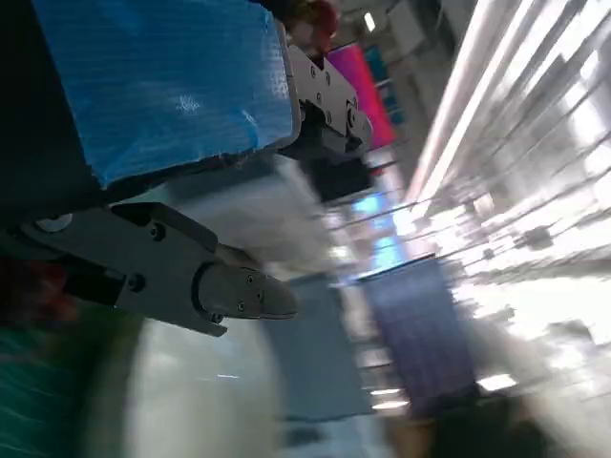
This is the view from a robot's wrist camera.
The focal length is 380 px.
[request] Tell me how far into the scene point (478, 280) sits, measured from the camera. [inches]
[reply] 198.5
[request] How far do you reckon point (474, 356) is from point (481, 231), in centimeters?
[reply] 413.5
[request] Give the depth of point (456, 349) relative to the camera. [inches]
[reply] 54.4
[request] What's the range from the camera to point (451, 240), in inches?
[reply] 202.5
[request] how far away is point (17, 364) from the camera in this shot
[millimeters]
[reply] 198
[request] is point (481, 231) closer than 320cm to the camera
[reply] No
